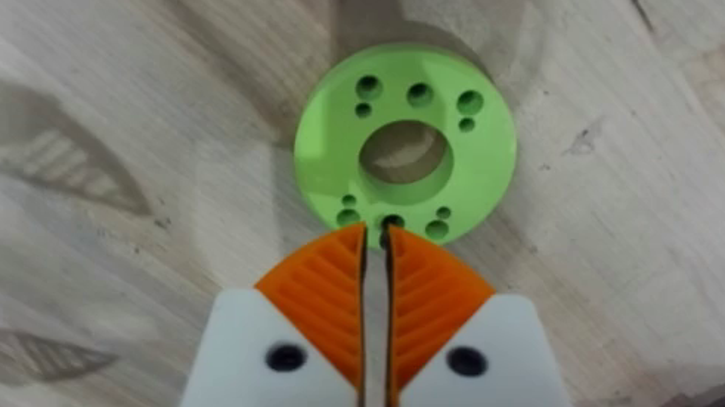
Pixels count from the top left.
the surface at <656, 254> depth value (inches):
10.2
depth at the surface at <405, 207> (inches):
8.6
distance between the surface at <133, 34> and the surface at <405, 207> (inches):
4.8
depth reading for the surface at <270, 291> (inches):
6.3
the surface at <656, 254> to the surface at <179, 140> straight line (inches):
8.8
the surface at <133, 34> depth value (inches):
7.9
